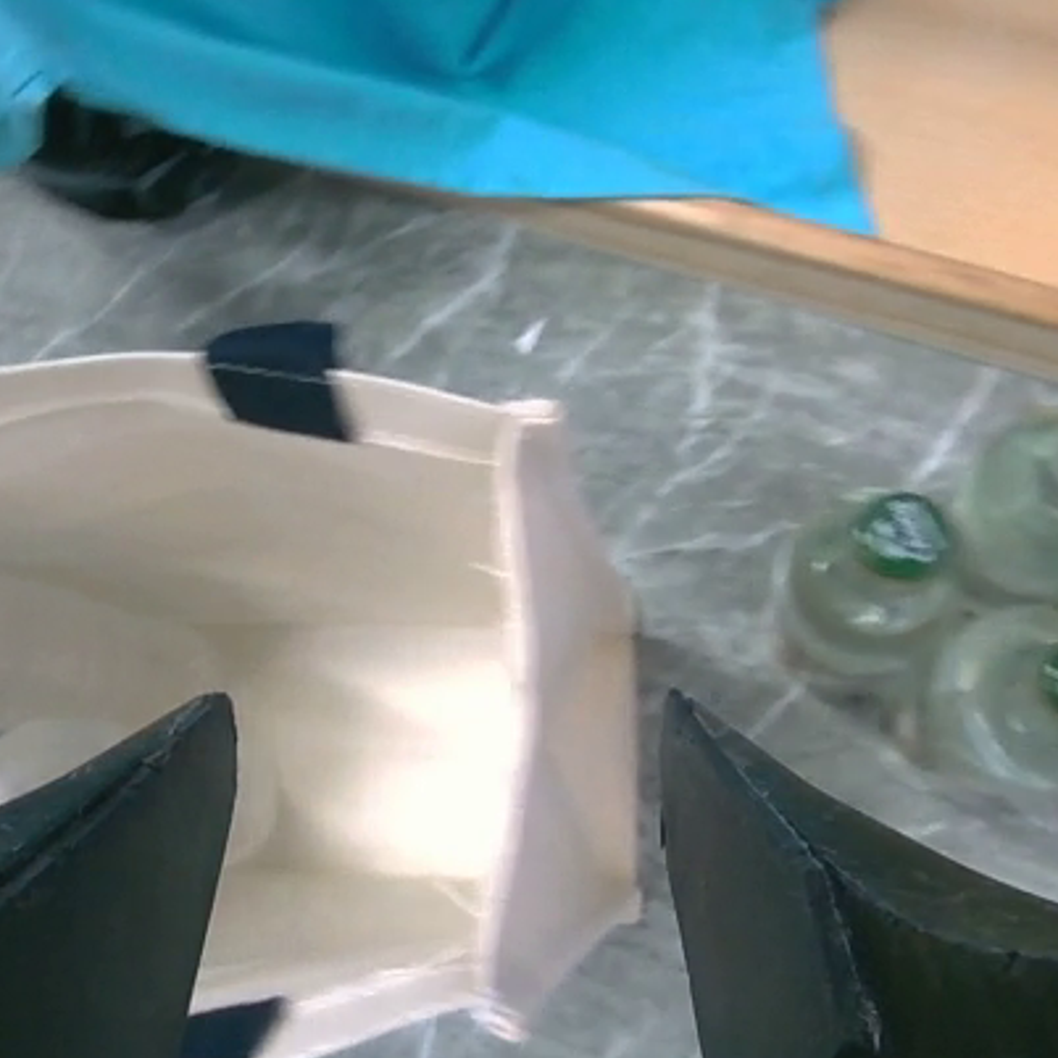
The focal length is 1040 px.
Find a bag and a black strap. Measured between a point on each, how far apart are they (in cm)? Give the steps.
Bag: pixel (380, 543), depth ~ 39.4 cm
Black strap: pixel (267, 372), depth ~ 26.5 cm
Gap in the image plane ~ 4.1 cm
Depth gap = 39.4 - 26.5 = 12.9 cm
Distance = sqrt(gap in the image plane**2 + depth gap**2) = sqrt(4.1**2 + 12.9**2) = 13.5 cm
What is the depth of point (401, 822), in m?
0.492
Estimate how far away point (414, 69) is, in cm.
49.9
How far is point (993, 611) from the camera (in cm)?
35.9
